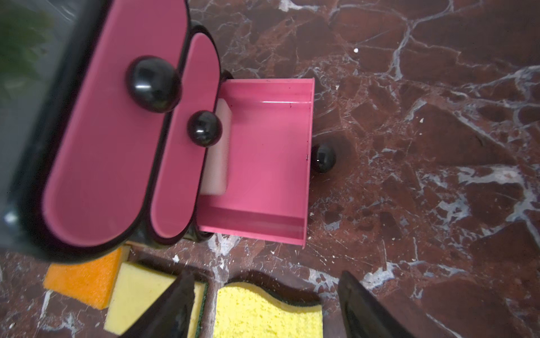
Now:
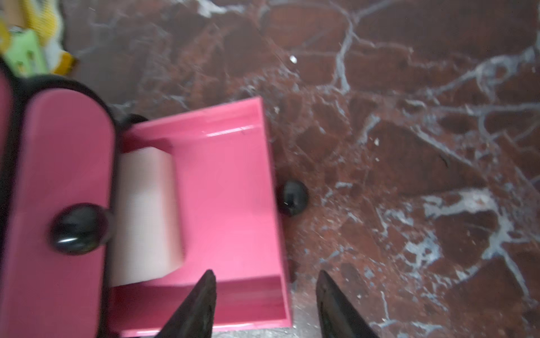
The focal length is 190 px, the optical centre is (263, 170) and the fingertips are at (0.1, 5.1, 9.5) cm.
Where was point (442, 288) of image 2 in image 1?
[468, 240]
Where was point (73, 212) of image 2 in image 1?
[204, 114]
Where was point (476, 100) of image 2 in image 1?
[513, 97]
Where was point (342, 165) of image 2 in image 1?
[389, 135]
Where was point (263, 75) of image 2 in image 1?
[329, 59]
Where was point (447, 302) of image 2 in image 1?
[471, 251]
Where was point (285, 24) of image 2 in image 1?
[352, 23]
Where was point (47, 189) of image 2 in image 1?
[190, 96]
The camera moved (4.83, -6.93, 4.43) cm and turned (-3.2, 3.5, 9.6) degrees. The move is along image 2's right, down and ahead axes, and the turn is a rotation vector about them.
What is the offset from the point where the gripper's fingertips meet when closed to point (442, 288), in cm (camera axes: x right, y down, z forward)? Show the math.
In image 1: (468, 240)
Lens distortion: small
With the camera's turn undone = (468, 240) rotated by (3.2, -3.5, -9.6) degrees = (449, 193)
Shift in y = 193 − 288 = -95 px
Pixels from centre = 193 − 170 = 23 px
Depth = (focal length × move down − pixels from centre × move ahead) ÷ shift = (190 × (-6.93) − 23 × 4.43) ÷ (-95) = (-1316.7 − 101.89) ÷ (-95) = -1418.59 ÷ (-95) = 14.9 cm
Right of the camera ≈ 14.1 cm
Down from the camera ≈ 8.6 cm
From the fingertips = (right, down, depth) − fingertips = (14.1, 8.6, 14.9) − (0.1, 5.1, 9.5) = (14.0, 3.5, 5.4) cm
Between the fingers? no
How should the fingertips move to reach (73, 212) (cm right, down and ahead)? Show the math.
In image 1: (204, 114)
Lens distortion: small
With the camera's turn undone = (204, 114) rotated by (3.2, -3.5, -9.6) degrees = (180, 113)
Shift in x = 180 − 73 = 107 px
Pixels from centre = 180 − 263 = -83 px
Depth = (focal length × move right − pixels from centre × move ahead) ÷ shift = (190 × 4.83 − (-83) × 4.43) ÷ 107 = (917.7 − (-367.69)) ÷ 107 = 1285.39 ÷ 107 = 12.0 cm
Right of the camera ≈ -12.1 cm
Down from the camera ≈ 2.5 cm
From the fingertips = (right, down, depth) − fingertips = (-12.1, 2.5, 12.0) − (0.1, 5.1, 9.5) = (-12.2, -2.6, 2.5) cm
Between the fingers? no
